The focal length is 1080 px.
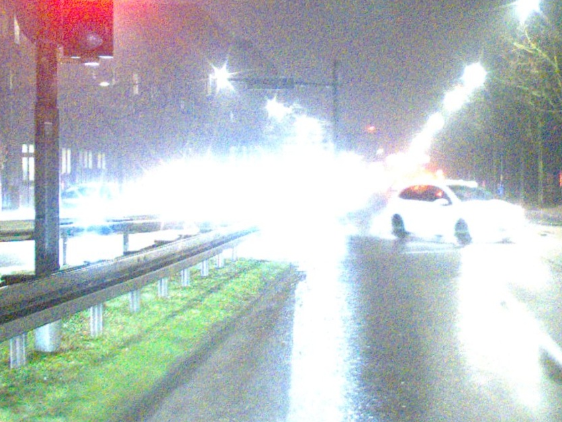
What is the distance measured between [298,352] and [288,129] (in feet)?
106

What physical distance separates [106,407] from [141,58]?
5546cm

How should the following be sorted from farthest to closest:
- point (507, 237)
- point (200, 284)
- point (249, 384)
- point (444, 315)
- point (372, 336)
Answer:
point (507, 237), point (200, 284), point (444, 315), point (372, 336), point (249, 384)

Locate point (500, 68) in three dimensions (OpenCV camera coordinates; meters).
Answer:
(13.45, -8.38, 65.55)

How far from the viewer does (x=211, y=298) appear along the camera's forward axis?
12.5 meters

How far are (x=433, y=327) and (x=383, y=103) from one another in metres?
30.6

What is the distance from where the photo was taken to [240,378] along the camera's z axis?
29.1ft

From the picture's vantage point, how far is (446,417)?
24.2ft

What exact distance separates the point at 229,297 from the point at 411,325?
7.34 ft

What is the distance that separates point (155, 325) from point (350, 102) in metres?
32.4

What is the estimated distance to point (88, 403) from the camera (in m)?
6.83

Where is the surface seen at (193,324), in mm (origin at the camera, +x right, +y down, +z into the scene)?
(-822, 1029, 10572)

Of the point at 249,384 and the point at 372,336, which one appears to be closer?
the point at 249,384

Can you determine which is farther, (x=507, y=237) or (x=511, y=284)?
(x=507, y=237)

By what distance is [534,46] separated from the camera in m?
55.8

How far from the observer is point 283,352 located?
10.2 meters

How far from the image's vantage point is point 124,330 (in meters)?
9.98

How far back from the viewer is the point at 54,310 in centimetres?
731

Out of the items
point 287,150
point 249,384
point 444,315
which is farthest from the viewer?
point 287,150

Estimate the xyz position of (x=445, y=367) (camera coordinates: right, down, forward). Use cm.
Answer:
(139, 128, 917)

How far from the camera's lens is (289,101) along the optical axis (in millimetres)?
42090

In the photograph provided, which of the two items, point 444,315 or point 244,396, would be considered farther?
point 444,315

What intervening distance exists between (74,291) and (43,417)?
62.9 inches
